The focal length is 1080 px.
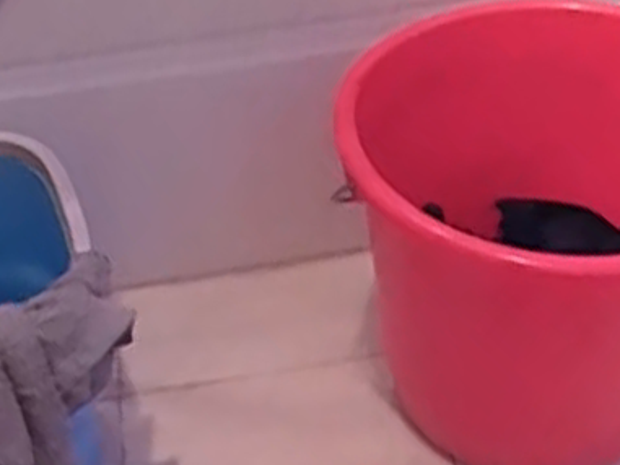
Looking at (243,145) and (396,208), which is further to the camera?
(243,145)

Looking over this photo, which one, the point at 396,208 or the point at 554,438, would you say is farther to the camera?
the point at 554,438

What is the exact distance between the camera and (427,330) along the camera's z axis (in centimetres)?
90.3

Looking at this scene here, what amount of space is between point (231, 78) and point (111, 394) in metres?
0.343

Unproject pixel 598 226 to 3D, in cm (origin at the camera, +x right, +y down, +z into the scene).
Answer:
(29.7, -0.6, 112.1)

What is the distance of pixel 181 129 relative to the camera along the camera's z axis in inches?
43.42

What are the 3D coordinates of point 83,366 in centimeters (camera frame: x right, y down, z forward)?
(-17.1, 10.1, 81.3)

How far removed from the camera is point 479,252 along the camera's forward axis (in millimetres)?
807

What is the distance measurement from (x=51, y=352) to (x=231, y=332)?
14.96 inches

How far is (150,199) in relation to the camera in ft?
3.747

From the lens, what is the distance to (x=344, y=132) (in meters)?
0.860

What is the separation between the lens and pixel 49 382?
801 millimetres

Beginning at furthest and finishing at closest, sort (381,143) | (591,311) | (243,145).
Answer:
(243,145)
(381,143)
(591,311)

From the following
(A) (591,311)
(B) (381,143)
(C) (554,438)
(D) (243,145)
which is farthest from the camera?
(D) (243,145)

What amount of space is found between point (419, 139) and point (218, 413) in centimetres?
34.0

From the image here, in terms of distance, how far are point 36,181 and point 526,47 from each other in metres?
0.460

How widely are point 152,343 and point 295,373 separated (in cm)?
15.3

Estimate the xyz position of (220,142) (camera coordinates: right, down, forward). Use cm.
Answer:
(-9.3, -9.3, 112.1)

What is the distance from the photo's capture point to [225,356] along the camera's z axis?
1138 mm

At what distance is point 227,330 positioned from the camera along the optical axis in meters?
1.164

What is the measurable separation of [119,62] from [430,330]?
400 millimetres

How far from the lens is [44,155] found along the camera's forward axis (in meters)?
0.966

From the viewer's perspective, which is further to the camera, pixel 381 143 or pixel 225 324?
pixel 225 324
